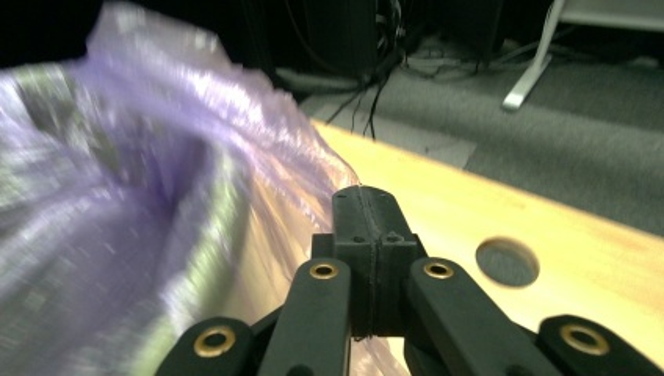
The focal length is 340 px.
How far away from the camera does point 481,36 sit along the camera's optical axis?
58.62 inches

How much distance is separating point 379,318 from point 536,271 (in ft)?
0.83

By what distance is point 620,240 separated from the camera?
286mm

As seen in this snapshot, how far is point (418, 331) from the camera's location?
2.69 inches

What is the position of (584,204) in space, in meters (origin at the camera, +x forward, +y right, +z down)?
(1.078, 0.810, 0.052)

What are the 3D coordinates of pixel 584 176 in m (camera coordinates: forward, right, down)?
(1.151, 0.865, -0.040)

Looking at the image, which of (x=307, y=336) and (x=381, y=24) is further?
(x=381, y=24)

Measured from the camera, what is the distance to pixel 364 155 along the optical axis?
396 millimetres

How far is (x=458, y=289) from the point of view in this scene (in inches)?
2.49

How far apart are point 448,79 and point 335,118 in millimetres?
602

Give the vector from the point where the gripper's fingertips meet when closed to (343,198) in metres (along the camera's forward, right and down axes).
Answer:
(0.000, -0.005, -0.003)

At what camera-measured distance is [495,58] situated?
5.396 ft

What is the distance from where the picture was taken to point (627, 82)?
147.2 cm

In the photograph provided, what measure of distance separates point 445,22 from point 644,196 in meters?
1.14

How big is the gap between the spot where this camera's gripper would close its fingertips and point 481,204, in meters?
0.26

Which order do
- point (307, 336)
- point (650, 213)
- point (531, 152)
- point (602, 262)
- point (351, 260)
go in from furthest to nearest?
point (531, 152) > point (650, 213) > point (602, 262) > point (351, 260) > point (307, 336)

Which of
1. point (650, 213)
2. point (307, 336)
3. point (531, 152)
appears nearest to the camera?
point (307, 336)

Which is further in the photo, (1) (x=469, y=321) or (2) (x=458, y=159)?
(2) (x=458, y=159)

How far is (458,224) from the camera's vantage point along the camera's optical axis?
316 millimetres

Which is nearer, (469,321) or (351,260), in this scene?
(469,321)

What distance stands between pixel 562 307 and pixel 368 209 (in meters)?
0.24

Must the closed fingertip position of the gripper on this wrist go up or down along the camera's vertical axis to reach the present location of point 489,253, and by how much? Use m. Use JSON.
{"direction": "down", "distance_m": 0.050}

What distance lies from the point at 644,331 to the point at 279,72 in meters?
1.67

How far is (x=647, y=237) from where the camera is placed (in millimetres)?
286

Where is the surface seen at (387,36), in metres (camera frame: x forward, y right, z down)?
(1.638, 0.272, -0.730)

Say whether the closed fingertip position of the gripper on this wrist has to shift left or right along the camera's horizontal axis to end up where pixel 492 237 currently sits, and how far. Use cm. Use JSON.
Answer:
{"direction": "right", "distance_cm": 13.5}

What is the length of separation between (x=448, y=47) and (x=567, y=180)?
103.1 cm
